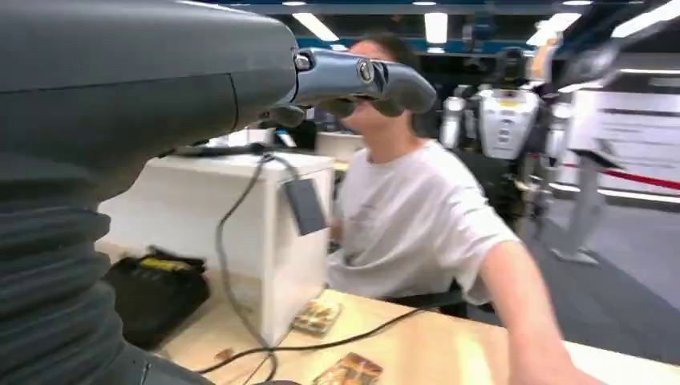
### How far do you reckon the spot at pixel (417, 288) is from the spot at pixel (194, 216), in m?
0.430 meters.

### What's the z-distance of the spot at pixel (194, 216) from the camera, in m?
0.505 meters.

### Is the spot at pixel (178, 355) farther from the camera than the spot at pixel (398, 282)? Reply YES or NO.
NO.

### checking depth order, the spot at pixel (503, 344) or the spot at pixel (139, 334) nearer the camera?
The spot at pixel (139, 334).

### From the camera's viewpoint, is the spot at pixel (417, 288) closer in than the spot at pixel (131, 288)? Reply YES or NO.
NO.

